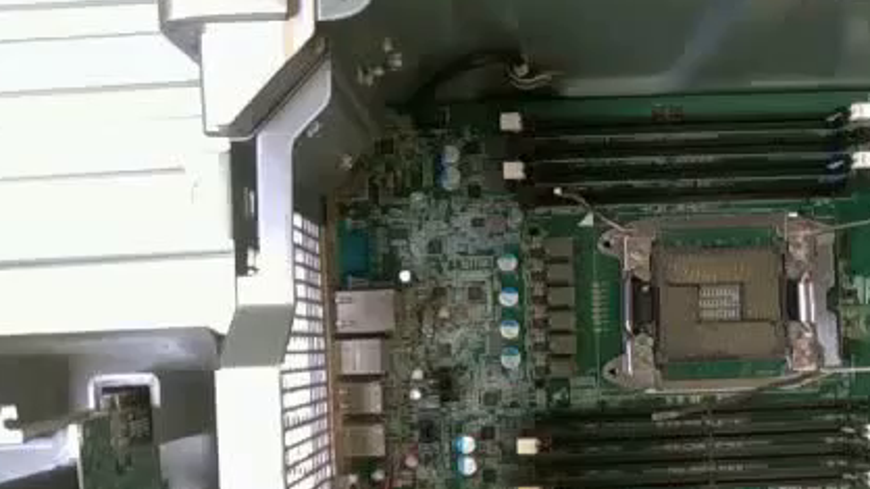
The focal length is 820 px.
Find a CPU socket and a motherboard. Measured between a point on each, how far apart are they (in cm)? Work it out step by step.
CPU socket: at (723, 296), depth ≈ 35.6 cm
Motherboard: at (700, 358), depth ≈ 35.6 cm
Offset across the image ≈ 2.9 cm
Depth offset = 35.6 - 35.6 = 0.0 cm
Distance = √(offset across the image² + depth offset²) = √(2.9² + 0.0²) = 2.9 cm
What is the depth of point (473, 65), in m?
0.312
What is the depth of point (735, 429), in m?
0.356
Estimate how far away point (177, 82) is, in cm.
37.9
